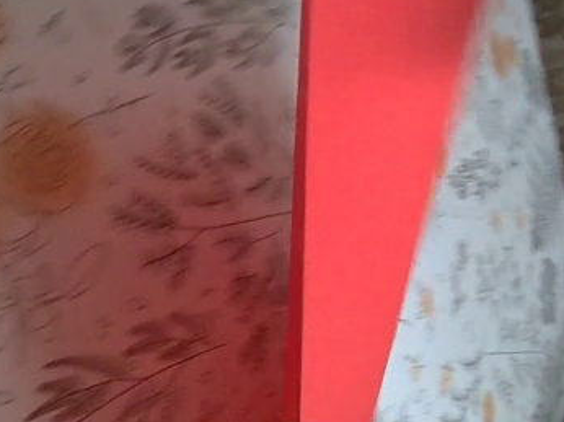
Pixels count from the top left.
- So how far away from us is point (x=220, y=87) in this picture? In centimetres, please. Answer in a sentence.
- It's roughly 23.0 cm from the lens.
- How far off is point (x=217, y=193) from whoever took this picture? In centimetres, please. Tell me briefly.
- 22.2 cm from the camera.
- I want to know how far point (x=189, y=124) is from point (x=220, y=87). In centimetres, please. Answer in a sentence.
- It's about 2.4 cm.
